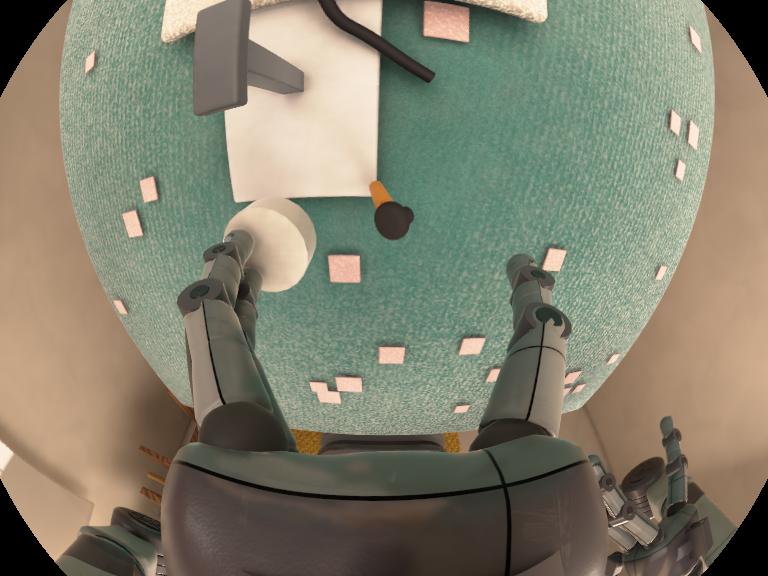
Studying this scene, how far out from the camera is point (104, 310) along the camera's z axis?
2.821ft

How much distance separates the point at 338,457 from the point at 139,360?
201.5cm

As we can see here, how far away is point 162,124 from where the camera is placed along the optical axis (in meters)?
0.145

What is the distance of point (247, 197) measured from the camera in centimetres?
18.1

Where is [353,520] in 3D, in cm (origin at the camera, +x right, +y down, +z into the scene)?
(-0.4, 2.7, 2.1)

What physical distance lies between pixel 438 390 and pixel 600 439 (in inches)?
96.44

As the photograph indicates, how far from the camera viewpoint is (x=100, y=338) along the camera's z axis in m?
0.811

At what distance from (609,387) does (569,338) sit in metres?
2.193

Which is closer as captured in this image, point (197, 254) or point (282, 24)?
point (282, 24)

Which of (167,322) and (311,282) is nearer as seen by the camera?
(311,282)

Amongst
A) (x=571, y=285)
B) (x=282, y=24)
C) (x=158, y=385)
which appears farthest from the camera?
(x=158, y=385)

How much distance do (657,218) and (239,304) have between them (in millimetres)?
446

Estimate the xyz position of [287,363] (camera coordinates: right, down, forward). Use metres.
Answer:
(-0.131, 0.102, 0.324)

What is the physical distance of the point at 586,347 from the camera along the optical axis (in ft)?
1.060

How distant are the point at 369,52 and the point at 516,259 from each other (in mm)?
164

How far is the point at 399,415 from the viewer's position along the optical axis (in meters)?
0.404

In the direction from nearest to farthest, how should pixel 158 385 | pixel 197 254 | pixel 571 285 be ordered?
1. pixel 197 254
2. pixel 571 285
3. pixel 158 385

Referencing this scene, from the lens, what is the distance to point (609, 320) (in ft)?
0.955

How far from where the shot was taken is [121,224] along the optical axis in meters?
0.197

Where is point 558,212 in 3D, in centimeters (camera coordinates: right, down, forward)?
(17.0, -7.4, 20.5)

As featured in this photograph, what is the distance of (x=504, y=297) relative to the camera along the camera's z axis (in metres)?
0.262

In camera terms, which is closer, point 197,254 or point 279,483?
point 279,483

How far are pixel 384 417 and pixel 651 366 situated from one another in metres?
2.096
